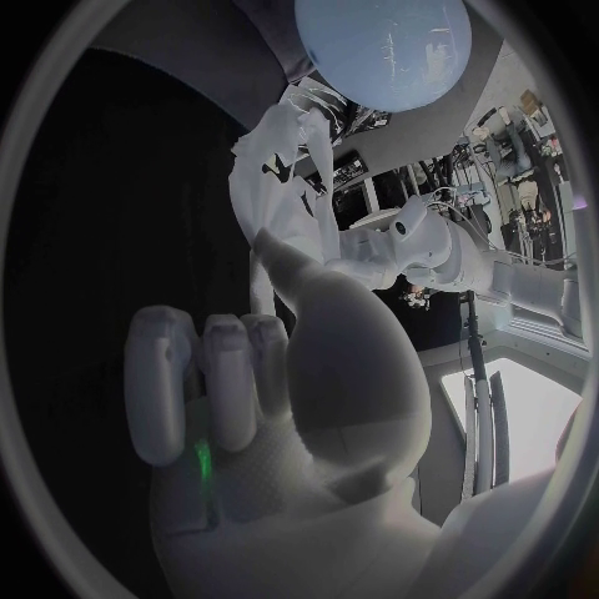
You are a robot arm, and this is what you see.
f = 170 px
### Compare point column 396, row 306 with point column 342, row 120: which one is closer to the camera?
Point column 342, row 120.

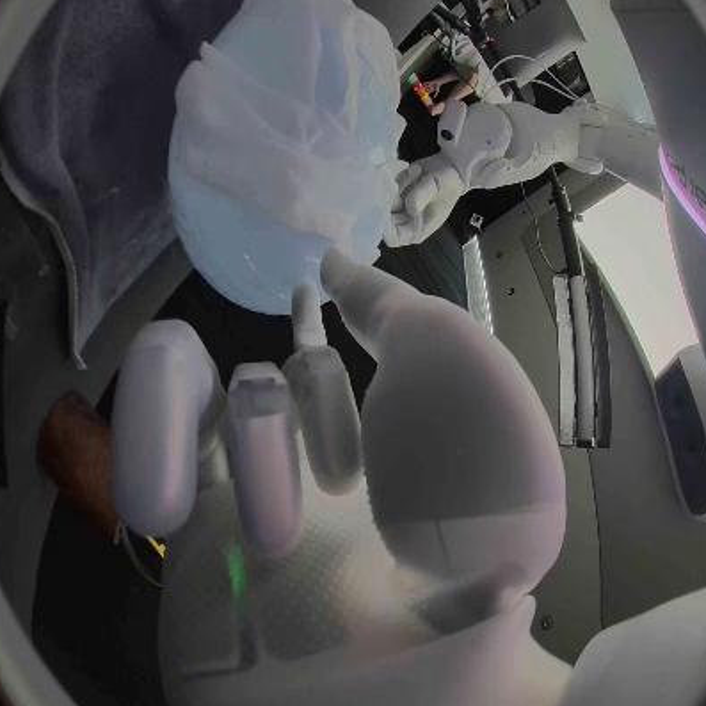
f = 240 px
### Compare point column 518, row 340 with point column 507, row 260: which one is closer to the camera?
Point column 518, row 340.

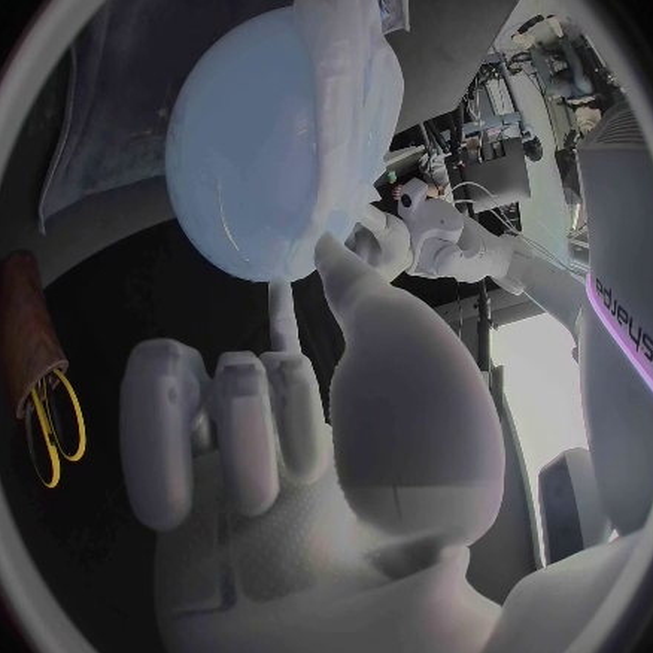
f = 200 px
### Compare point column 316, row 289 with point column 188, row 307: which one is closer to the camera?
Point column 188, row 307.

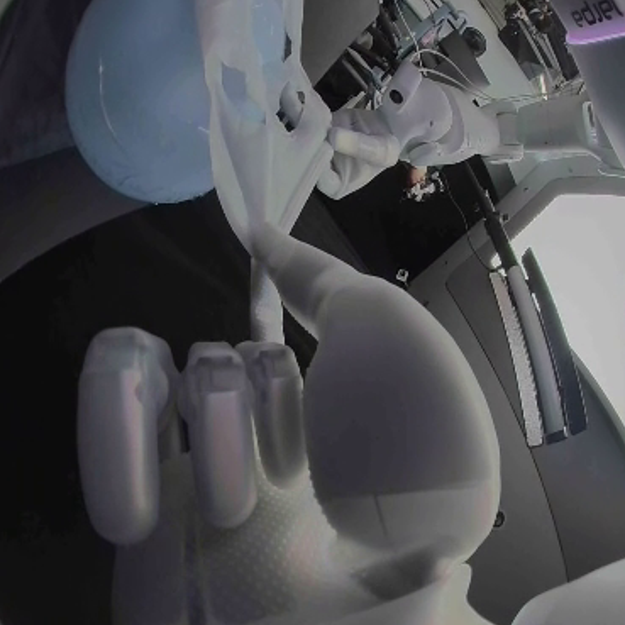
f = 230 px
### Compare point column 485, row 205 with point column 456, row 320: which one is closer to the camera?
Point column 485, row 205.

